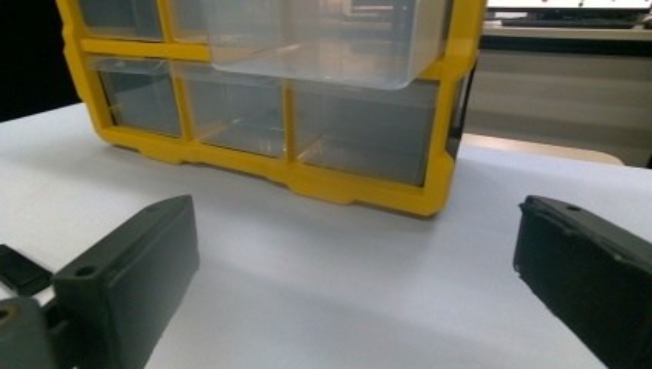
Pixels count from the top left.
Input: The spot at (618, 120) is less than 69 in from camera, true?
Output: yep
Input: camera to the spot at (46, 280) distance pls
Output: 8.0 in
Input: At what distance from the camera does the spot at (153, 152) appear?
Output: 14.2 in
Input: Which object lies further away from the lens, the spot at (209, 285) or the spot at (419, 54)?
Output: the spot at (209, 285)
